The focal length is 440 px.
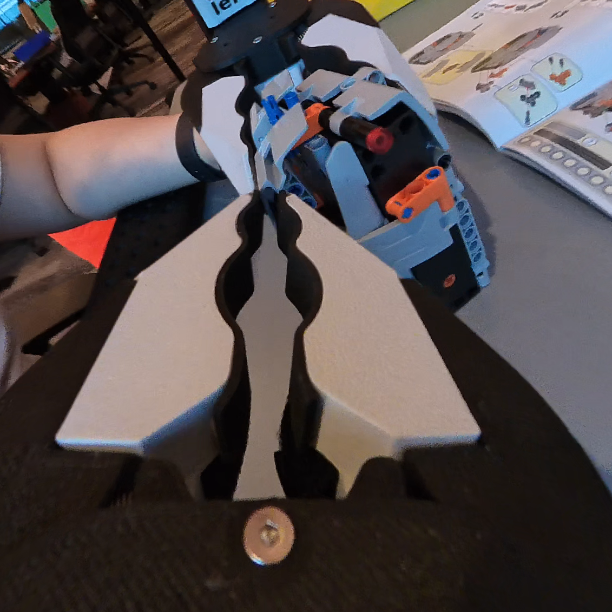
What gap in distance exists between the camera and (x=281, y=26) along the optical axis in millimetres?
207

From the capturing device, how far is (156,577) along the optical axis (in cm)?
5.2

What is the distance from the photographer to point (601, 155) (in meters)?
0.211

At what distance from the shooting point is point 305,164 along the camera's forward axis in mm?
146

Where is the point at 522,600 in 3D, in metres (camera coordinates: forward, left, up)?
(0.053, -0.022, -0.029)

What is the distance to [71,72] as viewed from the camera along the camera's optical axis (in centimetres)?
285.0

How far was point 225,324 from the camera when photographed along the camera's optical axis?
84 mm

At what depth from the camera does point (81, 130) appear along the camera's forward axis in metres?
0.386

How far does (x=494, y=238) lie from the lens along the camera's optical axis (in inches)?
8.82

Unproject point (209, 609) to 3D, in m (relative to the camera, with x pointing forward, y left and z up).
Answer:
(0.050, 0.010, -0.030)

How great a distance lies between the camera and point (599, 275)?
0.191m
